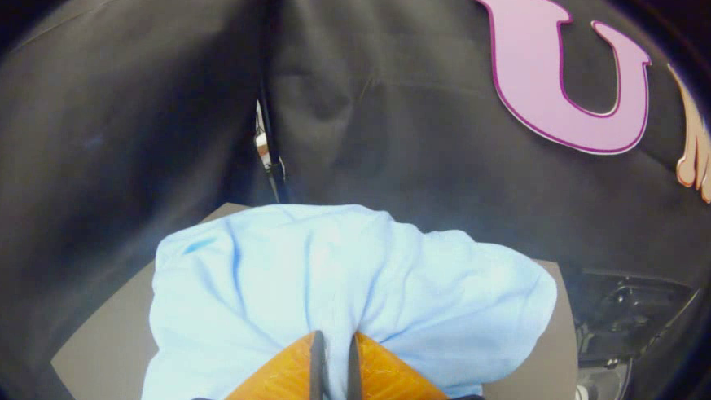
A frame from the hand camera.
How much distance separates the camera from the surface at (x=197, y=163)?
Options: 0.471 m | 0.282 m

0.282 m

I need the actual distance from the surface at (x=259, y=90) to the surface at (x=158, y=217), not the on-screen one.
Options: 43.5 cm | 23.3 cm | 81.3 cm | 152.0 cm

23.3 cm

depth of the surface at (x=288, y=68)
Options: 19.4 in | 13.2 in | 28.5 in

13.2 in

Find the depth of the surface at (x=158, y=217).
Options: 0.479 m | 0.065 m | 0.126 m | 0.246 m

0.246 m

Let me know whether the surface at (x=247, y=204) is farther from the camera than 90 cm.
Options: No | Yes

No

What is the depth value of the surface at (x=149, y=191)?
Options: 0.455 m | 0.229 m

0.229 m

